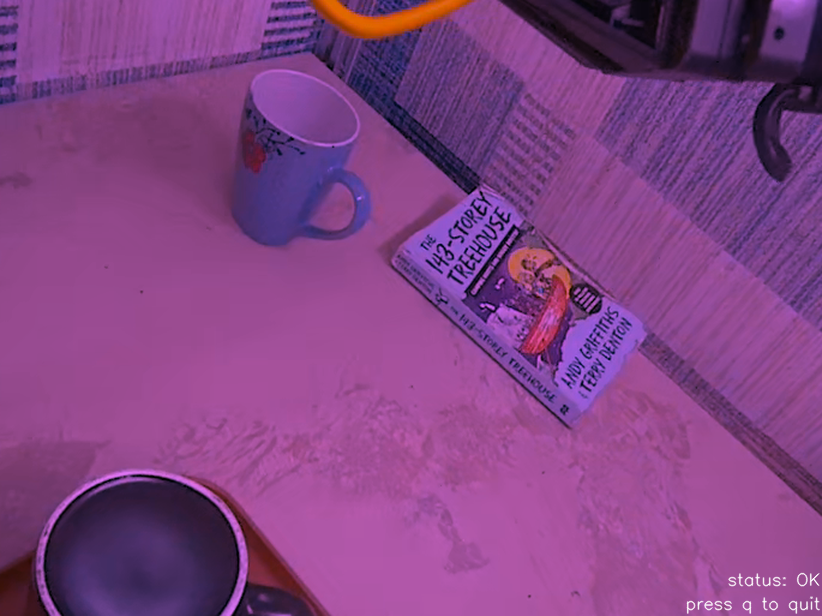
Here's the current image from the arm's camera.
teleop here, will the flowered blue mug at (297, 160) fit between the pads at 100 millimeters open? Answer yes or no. yes
